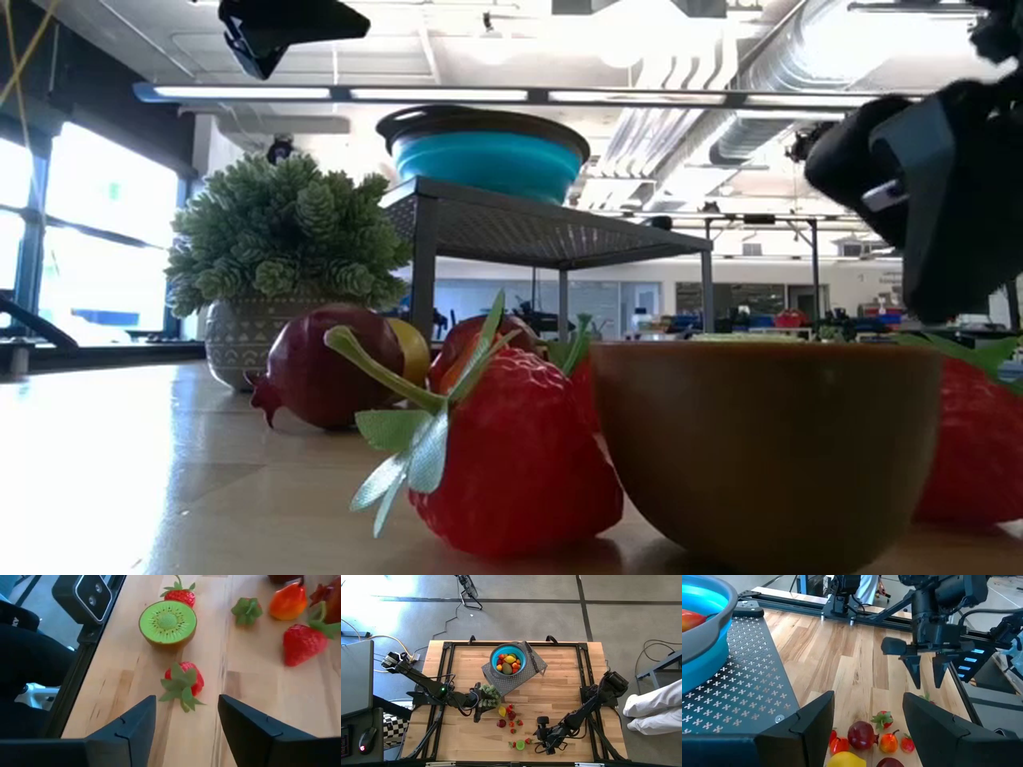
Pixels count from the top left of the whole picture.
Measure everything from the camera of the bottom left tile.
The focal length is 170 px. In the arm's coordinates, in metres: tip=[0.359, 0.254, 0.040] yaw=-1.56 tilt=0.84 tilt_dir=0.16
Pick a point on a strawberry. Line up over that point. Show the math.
Strawberry: at (183, 681)
Going straight down, the gripper lands at: (194, 715)
Error right in the image ≈ -0.006 m
Error up in the image ≈ 0.018 m
Image right, in the arm's axes = (cos(yaw), sin(yaw)) = (cos(-1.56), sin(-1.56)) = (0.011, -1.000)
Image up, in the arm's axes = (-sin(yaw), cos(yaw)) = (1.000, 0.011)
Move = error right · image right + error up · image up = -0.006 · (0.011, -1.000) + 0.018 · (1.000, 0.011) = (0.018, 0.006) m
Target = tip + move = (0.359, 0.254) + (0.018, 0.006) = (0.377, 0.260) m
Length of the move = √(0.018² + 0.006²) = 0.019 m
Already lined up (within 0.02 m)? 0.019 < 0.02, so yes
